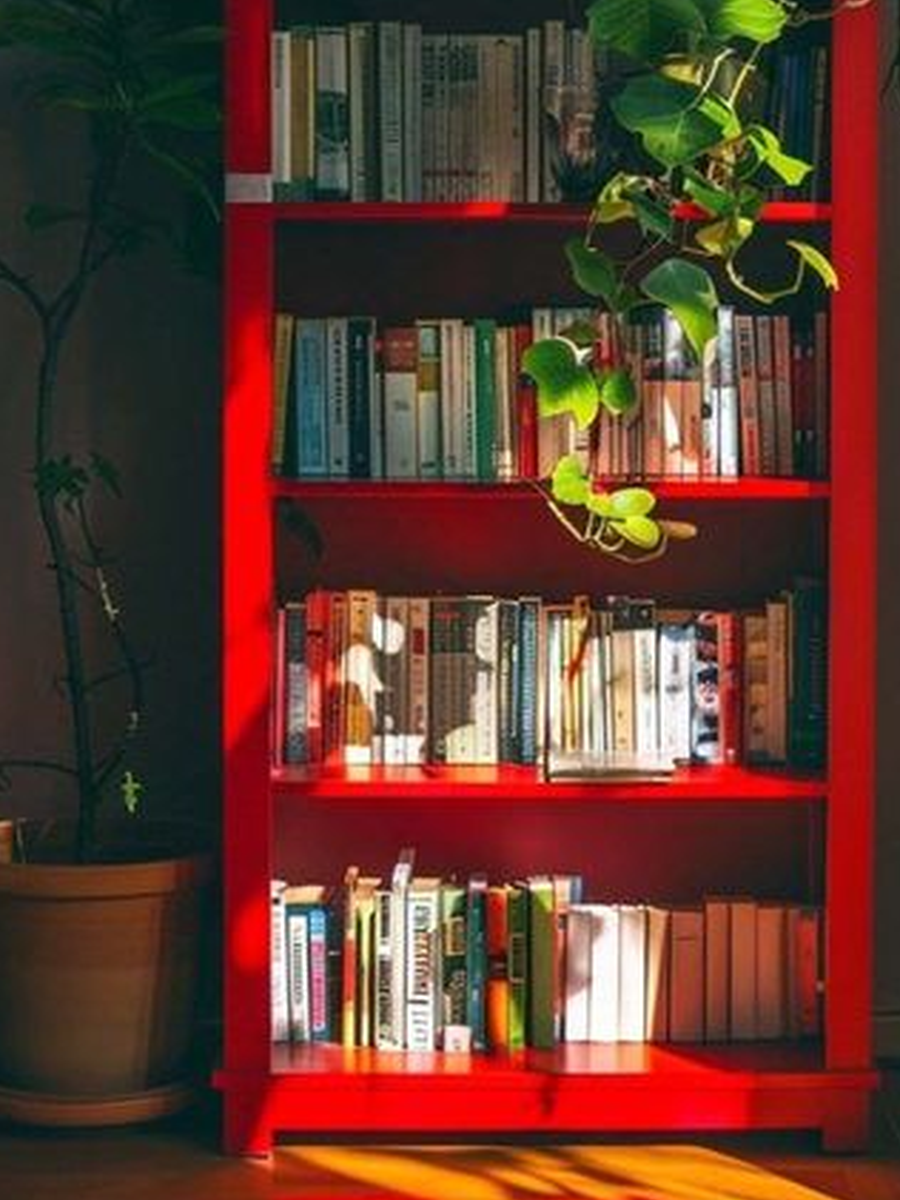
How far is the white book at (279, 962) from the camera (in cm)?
326.4
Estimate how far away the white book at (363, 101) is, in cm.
319.3
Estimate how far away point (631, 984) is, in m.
3.30
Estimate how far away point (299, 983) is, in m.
3.27
